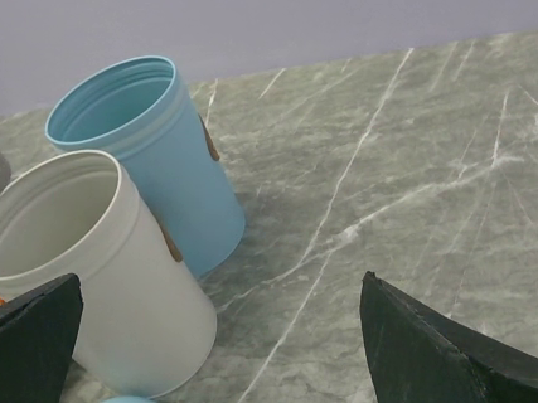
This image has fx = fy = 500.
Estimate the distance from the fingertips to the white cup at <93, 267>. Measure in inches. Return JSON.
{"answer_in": 5.6}
